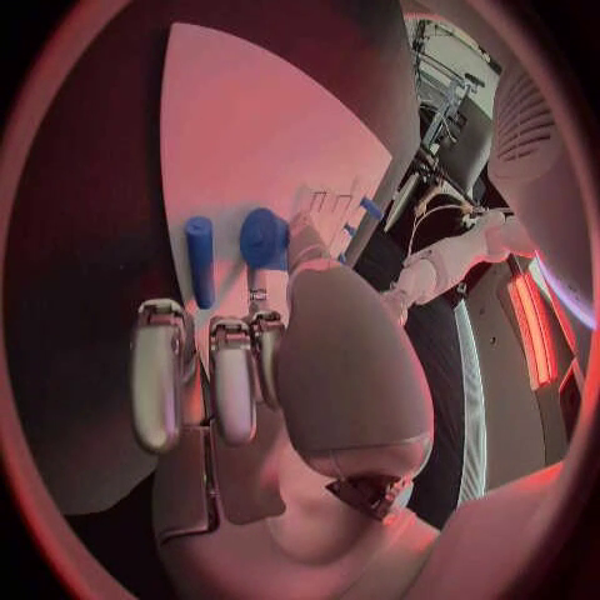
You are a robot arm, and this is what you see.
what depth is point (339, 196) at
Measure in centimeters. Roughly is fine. 16 cm
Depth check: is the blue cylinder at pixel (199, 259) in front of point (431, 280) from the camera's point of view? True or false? True
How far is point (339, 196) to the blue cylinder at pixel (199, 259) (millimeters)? 144 mm
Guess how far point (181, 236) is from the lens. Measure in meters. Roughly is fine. 0.08 m
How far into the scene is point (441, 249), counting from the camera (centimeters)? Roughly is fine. 33 cm
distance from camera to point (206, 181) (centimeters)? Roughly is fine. 7 cm
